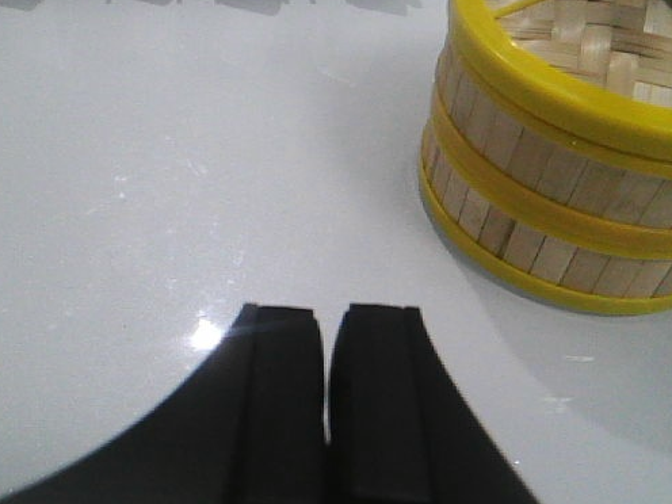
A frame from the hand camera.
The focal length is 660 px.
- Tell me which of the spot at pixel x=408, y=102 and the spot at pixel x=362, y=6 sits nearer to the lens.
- The spot at pixel x=408, y=102.
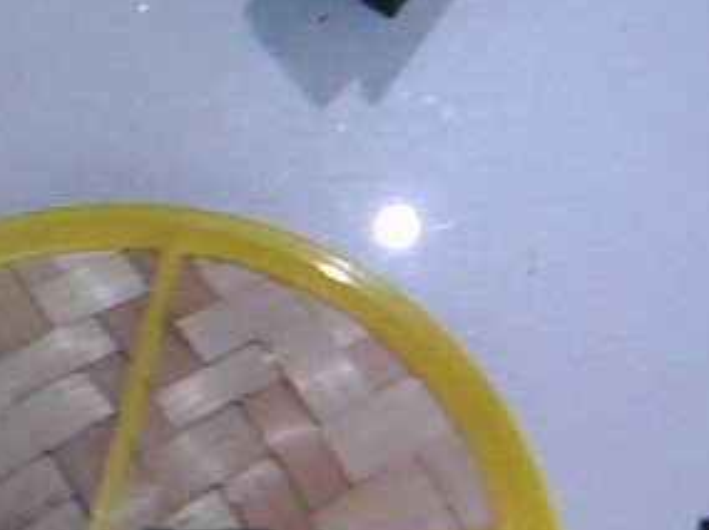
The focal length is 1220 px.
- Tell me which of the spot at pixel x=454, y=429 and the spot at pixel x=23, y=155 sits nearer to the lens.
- The spot at pixel x=454, y=429.
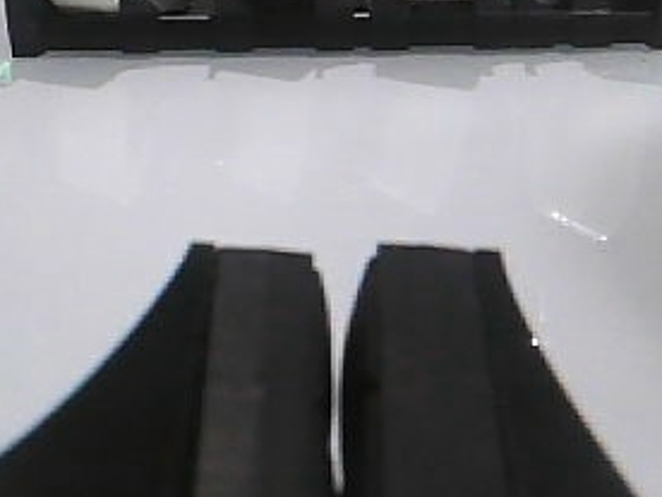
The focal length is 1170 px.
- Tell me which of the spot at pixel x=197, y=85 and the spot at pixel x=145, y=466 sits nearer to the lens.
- The spot at pixel x=145, y=466.
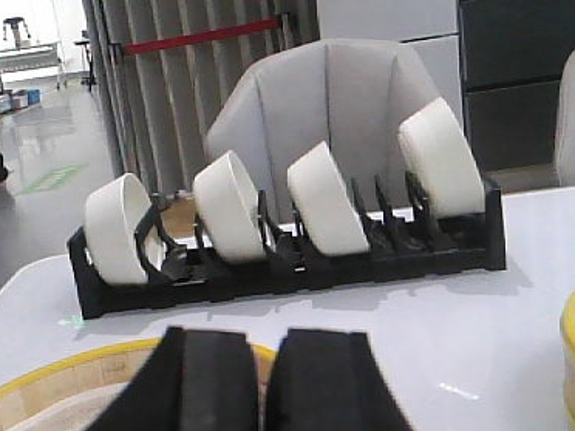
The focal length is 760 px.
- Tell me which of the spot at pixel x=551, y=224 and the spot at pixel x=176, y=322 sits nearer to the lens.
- The spot at pixel x=176, y=322.
